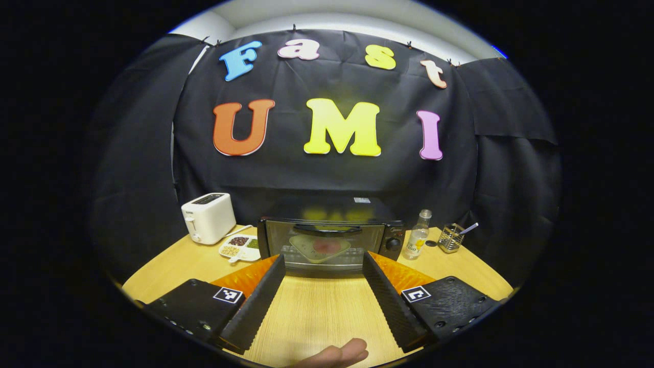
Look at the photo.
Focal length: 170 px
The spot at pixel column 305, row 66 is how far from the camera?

Approx. 56.1 cm.

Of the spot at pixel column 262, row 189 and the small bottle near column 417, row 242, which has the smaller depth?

The small bottle near column 417, row 242.

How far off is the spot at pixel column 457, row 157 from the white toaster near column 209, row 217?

Approx. 112.1 cm.

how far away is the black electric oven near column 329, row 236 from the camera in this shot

Approx. 28.8 cm.

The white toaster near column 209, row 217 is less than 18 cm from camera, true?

No.

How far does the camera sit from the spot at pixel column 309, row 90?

Approx. 59.1 cm.

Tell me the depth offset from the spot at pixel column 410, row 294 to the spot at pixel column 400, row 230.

Approx. 24.5 cm.

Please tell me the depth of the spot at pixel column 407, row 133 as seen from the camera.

Approx. 62.9 cm.

